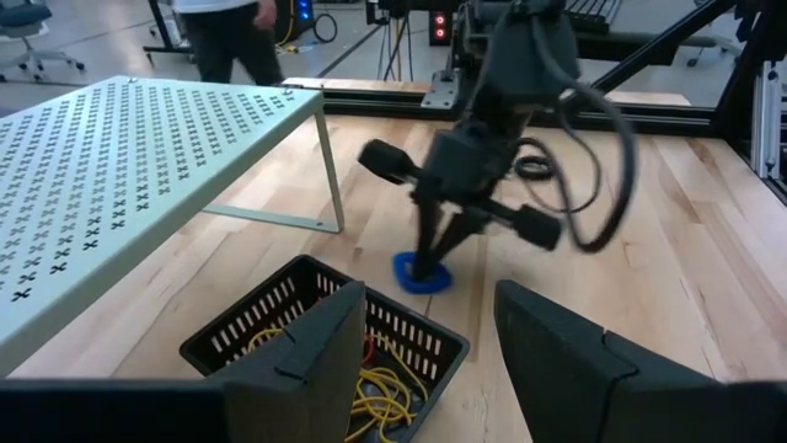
[request] Given the wrist camera frame, should the end effector be moved up or down to point directly at the black basket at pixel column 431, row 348? Use a full sentence.
[reply] In my own camera frame, to point at the black basket I have to go down.
[request] Report the distance the black basket lies ahead of the fingertips along the gripper's heading. A rough figure will do. Use a full sentence.
[reply] Ignoring sideways offset, the black basket is ahead of the fingertips along the gripper's pointing direction by 126 mm.
